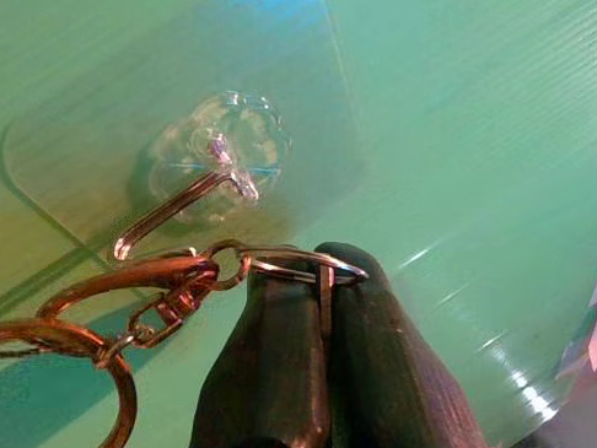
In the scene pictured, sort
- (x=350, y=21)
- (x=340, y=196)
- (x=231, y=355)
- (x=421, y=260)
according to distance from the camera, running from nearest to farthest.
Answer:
(x=231, y=355) → (x=350, y=21) → (x=340, y=196) → (x=421, y=260)

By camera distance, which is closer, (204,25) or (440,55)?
(204,25)

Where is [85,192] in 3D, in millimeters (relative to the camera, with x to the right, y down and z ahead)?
(-39, -6, 88)

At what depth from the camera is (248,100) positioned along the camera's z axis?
0.307 ft

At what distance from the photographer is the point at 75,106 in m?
0.08

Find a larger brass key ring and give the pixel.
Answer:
[33,409]

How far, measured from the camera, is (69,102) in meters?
0.08

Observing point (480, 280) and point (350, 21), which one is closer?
point (350, 21)

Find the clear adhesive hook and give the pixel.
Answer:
[188,189]

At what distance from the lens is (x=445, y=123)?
0.407 ft

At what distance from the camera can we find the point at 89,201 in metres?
0.09

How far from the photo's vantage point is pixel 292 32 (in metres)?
0.09

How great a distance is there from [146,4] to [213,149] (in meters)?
0.03

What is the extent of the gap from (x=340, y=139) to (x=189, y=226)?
3.7 centimetres

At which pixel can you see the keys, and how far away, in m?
(286, 264), 0.092 m

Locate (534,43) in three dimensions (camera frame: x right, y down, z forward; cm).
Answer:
(5.8, -4.4, 12.6)

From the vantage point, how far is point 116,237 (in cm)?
9.3

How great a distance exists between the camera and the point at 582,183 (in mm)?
187

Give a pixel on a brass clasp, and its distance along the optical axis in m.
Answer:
(145, 275), 0.093 m

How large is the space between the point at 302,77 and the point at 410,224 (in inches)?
2.46

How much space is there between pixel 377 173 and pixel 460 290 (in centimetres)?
8.9
